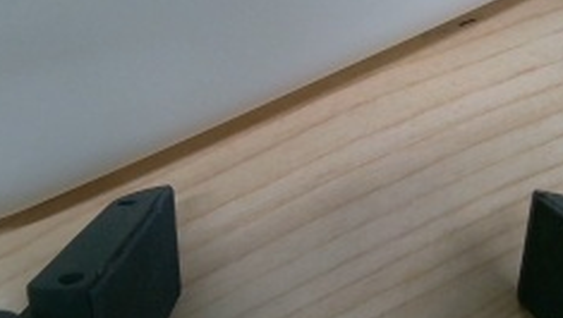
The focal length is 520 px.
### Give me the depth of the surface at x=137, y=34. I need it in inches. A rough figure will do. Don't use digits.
three inches

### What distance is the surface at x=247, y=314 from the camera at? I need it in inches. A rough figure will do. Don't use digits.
four inches

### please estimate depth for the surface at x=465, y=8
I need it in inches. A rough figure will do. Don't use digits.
five inches

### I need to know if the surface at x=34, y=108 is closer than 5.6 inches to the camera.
yes

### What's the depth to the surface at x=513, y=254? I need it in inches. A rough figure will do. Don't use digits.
four inches

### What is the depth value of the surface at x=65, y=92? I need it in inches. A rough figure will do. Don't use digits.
four inches

